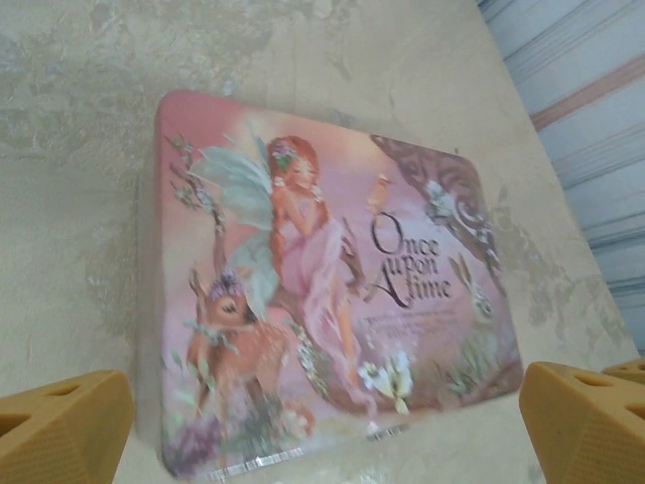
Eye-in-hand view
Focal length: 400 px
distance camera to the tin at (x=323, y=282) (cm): 20.9
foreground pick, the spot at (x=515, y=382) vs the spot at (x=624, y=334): spot at (x=515, y=382)
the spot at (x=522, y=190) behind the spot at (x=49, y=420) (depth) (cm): 44.4
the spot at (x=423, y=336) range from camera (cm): 23.7
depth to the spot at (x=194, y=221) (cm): 18.0
